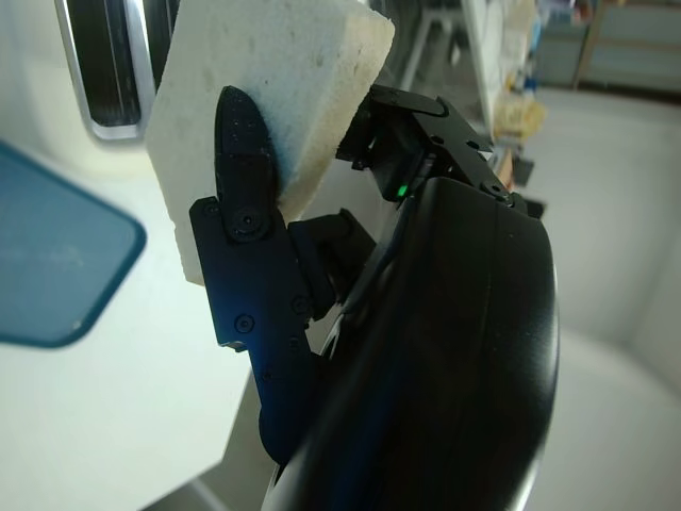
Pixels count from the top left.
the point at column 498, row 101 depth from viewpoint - 1.6 m
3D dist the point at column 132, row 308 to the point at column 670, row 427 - 3.6 m
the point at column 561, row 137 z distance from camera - 3.5 m
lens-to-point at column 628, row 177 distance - 3.2 m
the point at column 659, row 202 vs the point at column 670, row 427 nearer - the point at column 670, row 427
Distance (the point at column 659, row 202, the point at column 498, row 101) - 2.8 m
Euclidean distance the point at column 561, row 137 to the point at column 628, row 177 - 0.8 m
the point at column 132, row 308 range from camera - 0.4 m
